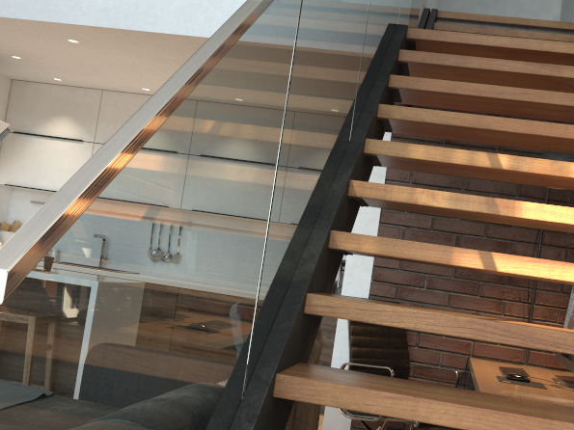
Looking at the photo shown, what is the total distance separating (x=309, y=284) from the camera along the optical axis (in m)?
2.13

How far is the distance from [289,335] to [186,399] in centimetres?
61

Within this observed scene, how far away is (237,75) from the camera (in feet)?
4.61

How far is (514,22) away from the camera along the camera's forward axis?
606 centimetres

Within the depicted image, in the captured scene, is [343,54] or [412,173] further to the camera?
[412,173]

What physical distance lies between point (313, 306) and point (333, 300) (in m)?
0.05

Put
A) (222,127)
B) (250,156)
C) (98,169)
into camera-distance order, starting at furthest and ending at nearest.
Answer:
(250,156), (222,127), (98,169)

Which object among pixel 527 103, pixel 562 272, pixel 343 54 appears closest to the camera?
pixel 562 272

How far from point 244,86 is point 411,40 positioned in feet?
8.58

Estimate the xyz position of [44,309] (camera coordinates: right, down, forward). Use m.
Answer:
(-0.24, 0.09, 0.84)

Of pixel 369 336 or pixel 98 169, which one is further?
pixel 369 336

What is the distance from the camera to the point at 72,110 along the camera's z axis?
7.56 m

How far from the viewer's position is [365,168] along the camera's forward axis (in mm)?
2981

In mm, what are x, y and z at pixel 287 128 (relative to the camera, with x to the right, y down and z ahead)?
(2, -186, 1846)

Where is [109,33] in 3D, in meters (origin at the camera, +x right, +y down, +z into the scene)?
(-1.12, -1.15, 5.44)

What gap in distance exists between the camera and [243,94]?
4.78 feet

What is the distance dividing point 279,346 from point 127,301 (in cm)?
88

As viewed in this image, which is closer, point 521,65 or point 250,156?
point 250,156

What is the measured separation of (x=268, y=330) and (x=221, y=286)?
0.47 m

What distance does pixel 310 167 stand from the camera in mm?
2172

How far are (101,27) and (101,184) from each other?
4645 mm

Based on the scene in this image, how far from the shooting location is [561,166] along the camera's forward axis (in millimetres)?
2748

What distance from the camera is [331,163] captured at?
251cm
